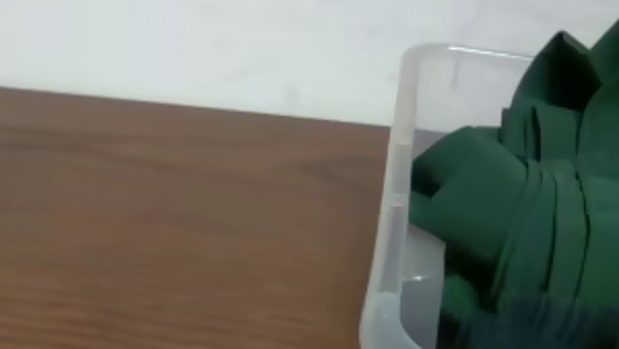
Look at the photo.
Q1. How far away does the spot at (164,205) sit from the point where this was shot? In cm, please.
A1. 47.2 cm

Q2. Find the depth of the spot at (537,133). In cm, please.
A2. 32.8 cm

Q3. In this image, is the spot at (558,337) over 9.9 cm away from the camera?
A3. yes

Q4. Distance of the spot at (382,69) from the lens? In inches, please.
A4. 24.0 in

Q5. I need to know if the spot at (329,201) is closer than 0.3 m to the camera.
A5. no

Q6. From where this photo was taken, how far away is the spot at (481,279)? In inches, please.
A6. 10.3 in

